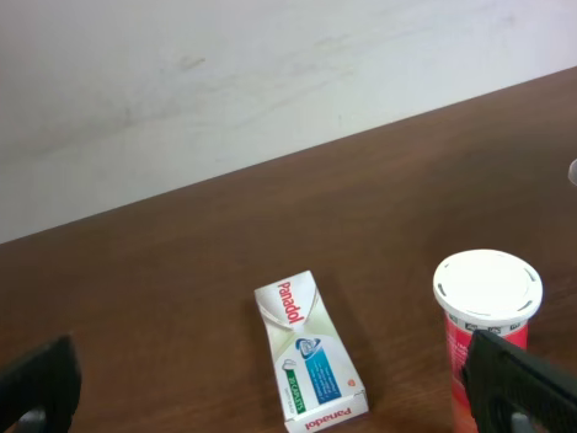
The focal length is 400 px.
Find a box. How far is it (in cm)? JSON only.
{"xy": [319, 383], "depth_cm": 24.9}
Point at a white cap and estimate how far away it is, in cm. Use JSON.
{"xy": [486, 281], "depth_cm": 14.5}
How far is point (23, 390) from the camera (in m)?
0.075
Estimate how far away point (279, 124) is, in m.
0.606
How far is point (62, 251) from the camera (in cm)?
56.6
